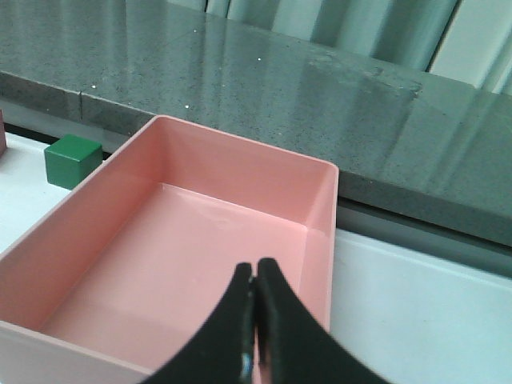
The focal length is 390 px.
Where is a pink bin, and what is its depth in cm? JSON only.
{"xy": [118, 276], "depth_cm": 40.5}
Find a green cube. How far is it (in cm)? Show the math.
Position in the image: (74, 156)
Edge pixels: (47, 179), (90, 141)
Apparent span = sqrt((90 - 47)^2 + (179 - 141)^2) = 57 px
True span ≈ 7.1 cm
Depth = focal length * true span / apparent span = 390 * 7.1 / 57 = 48.6 cm
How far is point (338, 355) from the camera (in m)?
0.068
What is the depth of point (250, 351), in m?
0.072
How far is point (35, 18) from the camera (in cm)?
73.0
